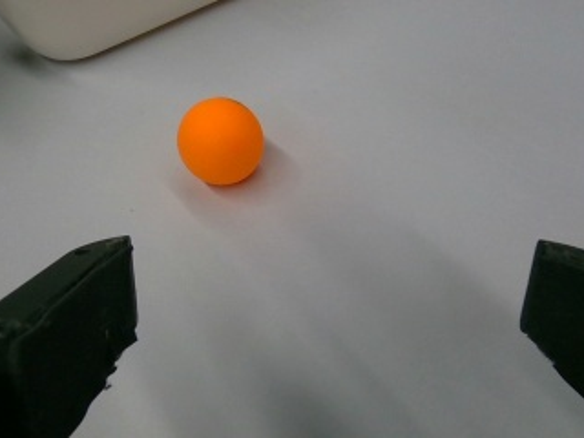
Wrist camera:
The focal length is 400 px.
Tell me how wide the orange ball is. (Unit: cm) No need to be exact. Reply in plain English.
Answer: It's about 4 cm across.
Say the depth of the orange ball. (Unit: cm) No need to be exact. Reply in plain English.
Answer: 17 cm.
